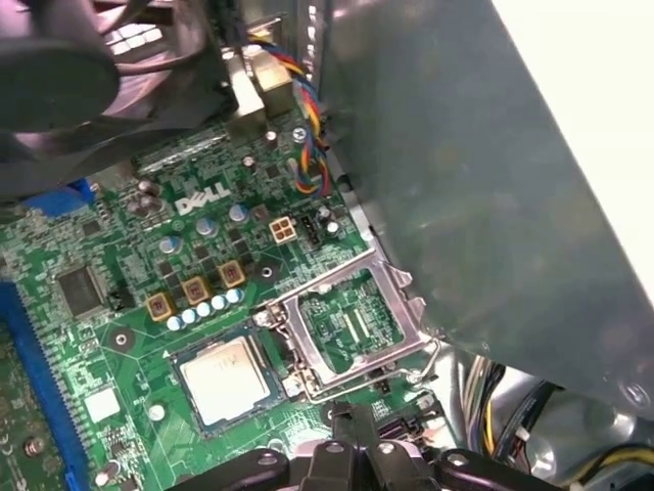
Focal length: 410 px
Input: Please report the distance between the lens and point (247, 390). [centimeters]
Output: 18.6 cm
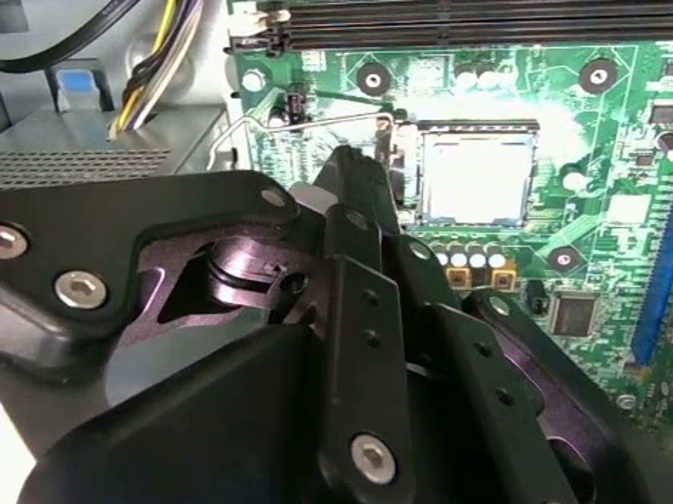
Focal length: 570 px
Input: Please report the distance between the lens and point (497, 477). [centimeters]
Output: 7.3 cm
